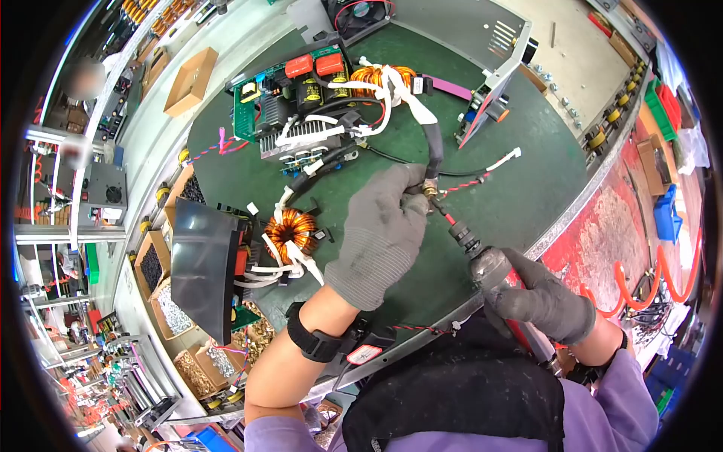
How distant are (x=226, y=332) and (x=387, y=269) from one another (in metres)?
0.194

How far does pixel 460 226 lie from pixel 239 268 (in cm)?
23.0

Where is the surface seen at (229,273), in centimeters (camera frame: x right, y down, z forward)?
(-14.0, 4.3, 20.1)

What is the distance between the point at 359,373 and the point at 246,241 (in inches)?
10.06

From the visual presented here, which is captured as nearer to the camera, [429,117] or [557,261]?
[429,117]

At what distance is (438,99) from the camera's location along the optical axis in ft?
0.947

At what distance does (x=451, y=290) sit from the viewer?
285mm

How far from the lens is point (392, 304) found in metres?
0.298

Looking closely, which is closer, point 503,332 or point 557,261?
point 503,332

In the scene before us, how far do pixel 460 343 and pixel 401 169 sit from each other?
25.9 cm

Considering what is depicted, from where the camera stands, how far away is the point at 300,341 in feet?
0.599

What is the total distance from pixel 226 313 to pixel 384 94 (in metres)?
0.278

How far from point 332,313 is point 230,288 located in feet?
0.396

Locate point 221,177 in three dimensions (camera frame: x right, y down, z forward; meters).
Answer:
(-0.265, -0.097, 0.351)

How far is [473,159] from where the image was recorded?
0.280 m

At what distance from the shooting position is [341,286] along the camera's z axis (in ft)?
0.554

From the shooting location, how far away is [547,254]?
0.891 ft

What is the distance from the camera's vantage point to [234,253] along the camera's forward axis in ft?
0.670

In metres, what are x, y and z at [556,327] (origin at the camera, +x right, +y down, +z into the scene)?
(0.169, 0.087, 0.141)

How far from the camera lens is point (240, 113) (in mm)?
216
